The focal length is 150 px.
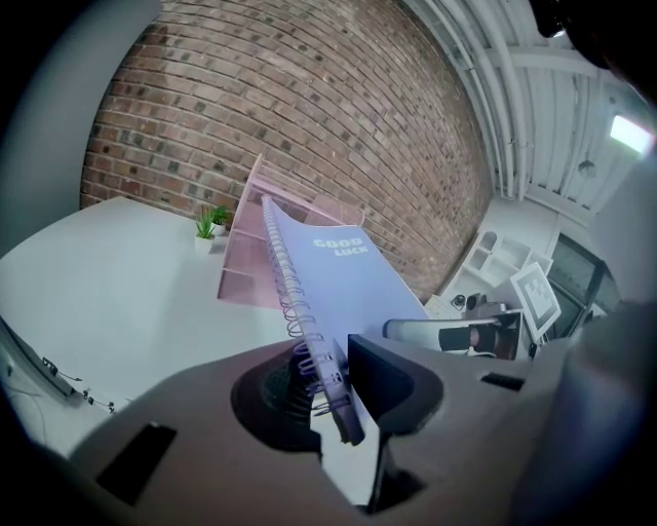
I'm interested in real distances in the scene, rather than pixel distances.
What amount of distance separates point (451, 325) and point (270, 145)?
694 mm

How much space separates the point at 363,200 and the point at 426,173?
21.24 inches

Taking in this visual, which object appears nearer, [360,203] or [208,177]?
[208,177]

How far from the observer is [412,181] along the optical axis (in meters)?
0.83

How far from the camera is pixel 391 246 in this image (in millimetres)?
1037

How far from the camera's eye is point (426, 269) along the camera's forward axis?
1.47m

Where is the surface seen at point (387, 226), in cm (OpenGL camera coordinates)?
(35.9, 21.7, -93.1)

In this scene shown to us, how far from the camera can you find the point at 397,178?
30.87 inches

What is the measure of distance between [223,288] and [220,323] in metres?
0.09

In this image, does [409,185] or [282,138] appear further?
[409,185]

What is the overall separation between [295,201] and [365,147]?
24.32 inches

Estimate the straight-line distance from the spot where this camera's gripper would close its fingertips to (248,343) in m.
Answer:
0.22

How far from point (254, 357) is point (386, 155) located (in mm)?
920

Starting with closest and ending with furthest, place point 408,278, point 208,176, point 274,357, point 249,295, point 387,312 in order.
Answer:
point 274,357 → point 387,312 → point 249,295 → point 208,176 → point 408,278

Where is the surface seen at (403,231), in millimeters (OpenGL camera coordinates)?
(517, 207, -1022)

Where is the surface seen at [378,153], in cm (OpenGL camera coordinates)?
(23.8, 53.6, -66.4)

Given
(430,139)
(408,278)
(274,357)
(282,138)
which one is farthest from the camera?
(408,278)

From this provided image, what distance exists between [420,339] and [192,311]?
1.143ft

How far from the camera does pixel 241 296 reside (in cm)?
31.3

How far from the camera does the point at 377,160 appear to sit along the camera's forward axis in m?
0.68

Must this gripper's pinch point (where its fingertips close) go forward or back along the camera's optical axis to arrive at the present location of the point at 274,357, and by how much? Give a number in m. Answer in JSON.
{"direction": "back", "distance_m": 0.043}

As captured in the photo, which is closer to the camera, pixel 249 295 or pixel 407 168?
pixel 249 295

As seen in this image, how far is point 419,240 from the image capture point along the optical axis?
1.16 m

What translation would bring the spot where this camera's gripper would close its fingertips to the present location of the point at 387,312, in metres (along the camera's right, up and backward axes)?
(0.048, 0.002, -0.033)

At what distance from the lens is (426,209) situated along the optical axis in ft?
3.34

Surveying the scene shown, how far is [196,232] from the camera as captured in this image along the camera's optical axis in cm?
42.2

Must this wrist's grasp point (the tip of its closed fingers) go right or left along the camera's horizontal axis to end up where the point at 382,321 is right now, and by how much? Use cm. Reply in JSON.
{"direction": "right", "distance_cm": 4.1}
